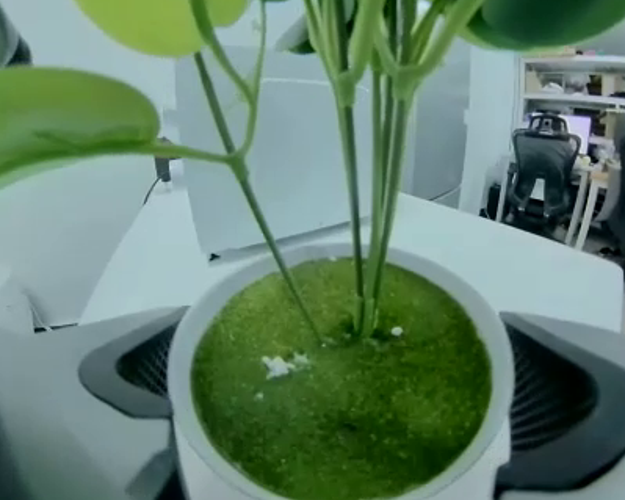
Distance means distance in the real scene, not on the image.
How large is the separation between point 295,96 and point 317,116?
0.123 ft

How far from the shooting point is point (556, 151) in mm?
983

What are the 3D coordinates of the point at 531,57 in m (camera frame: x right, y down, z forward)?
(2.206, -1.829, 1.250)

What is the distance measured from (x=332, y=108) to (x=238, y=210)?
0.173 meters

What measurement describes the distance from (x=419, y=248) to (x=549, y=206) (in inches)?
70.59

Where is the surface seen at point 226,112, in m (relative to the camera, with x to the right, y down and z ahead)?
(-0.096, -0.142, 0.219)

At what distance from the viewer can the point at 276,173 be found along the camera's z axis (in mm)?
271

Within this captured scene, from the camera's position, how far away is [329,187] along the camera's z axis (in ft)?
1.018

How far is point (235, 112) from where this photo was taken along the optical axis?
22.2cm

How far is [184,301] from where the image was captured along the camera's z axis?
0.786ft

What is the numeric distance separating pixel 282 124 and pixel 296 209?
108mm

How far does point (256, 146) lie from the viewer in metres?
0.248

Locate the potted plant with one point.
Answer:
[339, 406]

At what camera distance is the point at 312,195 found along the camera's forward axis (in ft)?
0.997

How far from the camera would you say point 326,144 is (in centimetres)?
28.1
